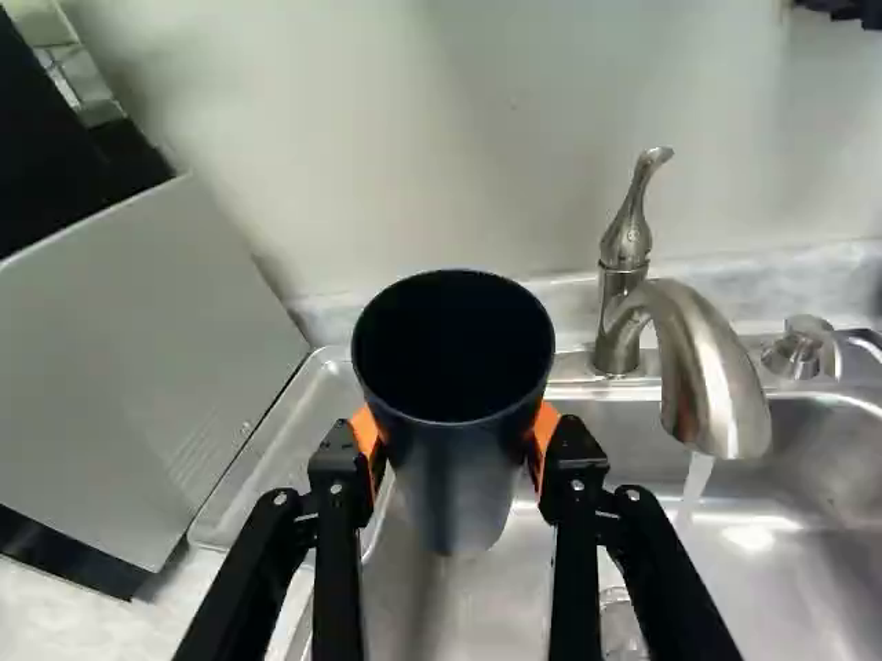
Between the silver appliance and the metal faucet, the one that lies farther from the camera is the silver appliance.
